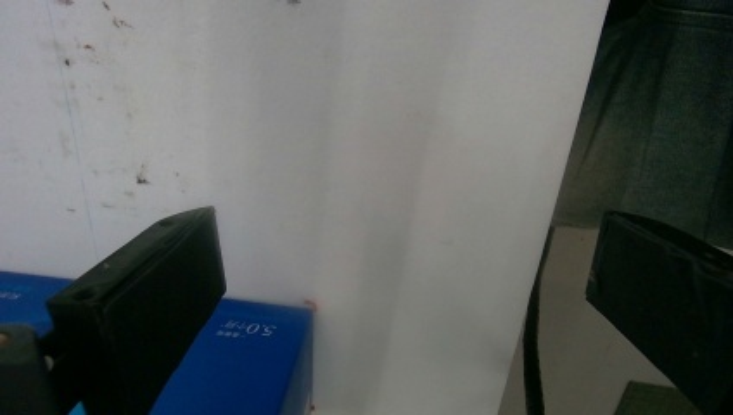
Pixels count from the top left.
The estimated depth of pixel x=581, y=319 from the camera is 0.968 m.
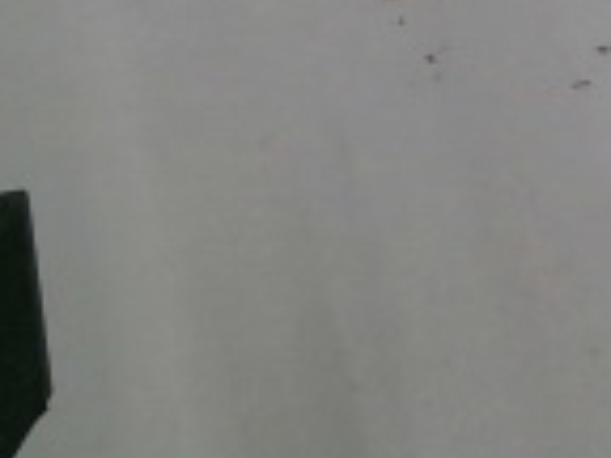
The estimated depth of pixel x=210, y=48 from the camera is 0.245 m.
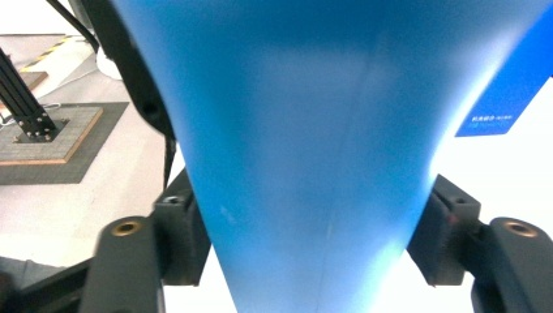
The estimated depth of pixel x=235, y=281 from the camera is 0.079 m.
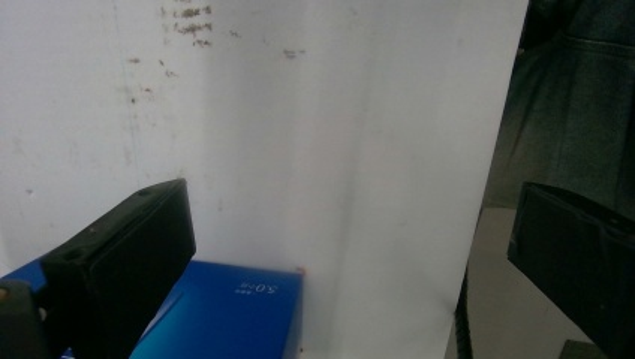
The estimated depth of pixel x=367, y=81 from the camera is 0.243 m.
